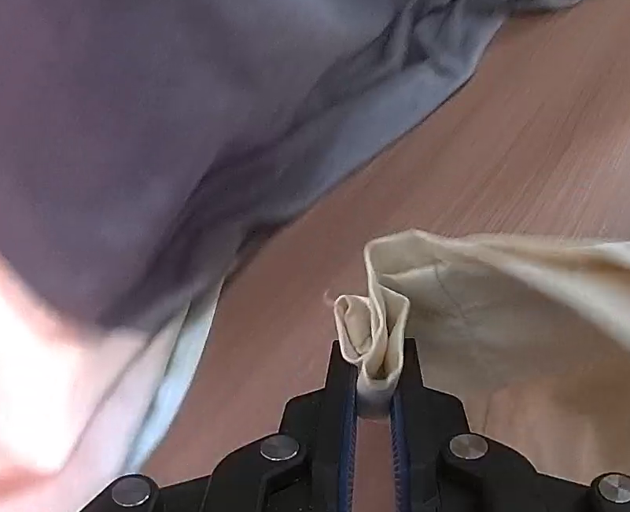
Point column 133, row 1 and point column 339, row 72: which is further from the camera?
Answer:
point column 339, row 72
Is the distance from the camera to point column 93, row 38 smaller than the distance from the camera to point column 513, row 23?
Answer:
Yes
I want to know how far point column 405, row 166 is from point column 339, row 72. Use cm. Number only.
Answer:
9.4
